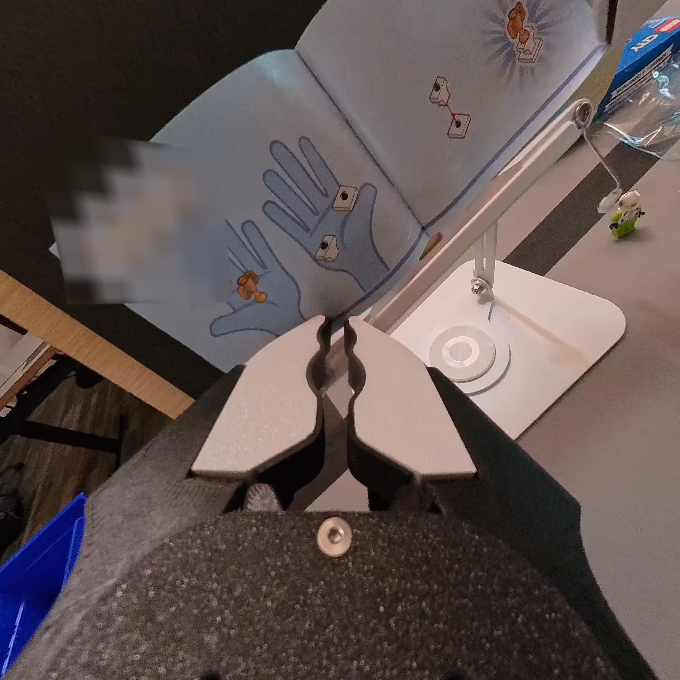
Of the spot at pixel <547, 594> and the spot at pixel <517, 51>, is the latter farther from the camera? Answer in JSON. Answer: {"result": true}
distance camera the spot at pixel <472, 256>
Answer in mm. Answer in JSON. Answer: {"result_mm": 351}
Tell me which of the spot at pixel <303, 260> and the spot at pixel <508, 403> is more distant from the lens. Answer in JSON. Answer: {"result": "spot at pixel <508, 403>"}
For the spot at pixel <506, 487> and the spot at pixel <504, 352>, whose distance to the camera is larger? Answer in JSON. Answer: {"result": "spot at pixel <504, 352>"}
